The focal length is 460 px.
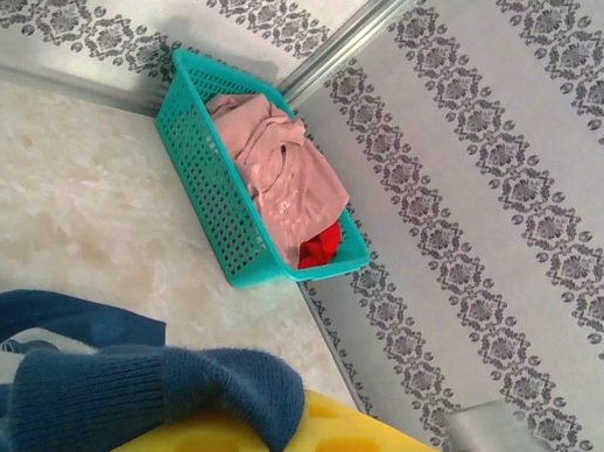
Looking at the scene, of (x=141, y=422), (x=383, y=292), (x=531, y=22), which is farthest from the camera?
(x=383, y=292)

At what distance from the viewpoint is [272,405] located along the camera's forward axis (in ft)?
0.241

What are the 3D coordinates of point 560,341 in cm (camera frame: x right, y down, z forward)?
(34.3, 15.4, 62.0)

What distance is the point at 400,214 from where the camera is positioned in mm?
738

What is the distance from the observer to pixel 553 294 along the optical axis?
0.625m

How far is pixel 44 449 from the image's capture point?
70 millimetres

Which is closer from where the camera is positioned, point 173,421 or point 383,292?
point 173,421

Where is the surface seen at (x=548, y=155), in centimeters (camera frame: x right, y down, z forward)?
(32.7, -9.3, 63.1)

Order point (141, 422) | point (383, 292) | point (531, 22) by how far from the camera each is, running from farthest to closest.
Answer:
1. point (383, 292)
2. point (531, 22)
3. point (141, 422)

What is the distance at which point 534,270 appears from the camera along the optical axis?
2.091 feet

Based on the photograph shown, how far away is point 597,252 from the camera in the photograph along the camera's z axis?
1.969 ft

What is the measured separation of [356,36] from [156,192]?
1.357 ft

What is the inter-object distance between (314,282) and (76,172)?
1.467 feet

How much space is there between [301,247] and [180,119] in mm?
268

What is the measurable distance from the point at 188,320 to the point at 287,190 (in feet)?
0.931

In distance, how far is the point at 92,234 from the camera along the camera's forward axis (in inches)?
18.48

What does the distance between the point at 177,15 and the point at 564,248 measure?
586mm

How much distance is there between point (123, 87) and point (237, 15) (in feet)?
0.615

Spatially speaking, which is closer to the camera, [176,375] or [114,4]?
[176,375]

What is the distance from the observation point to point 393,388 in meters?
0.738

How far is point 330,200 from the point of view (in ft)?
2.426

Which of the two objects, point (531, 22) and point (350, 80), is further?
point (350, 80)

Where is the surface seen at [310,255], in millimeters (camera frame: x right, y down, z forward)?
(13, 47, 722)
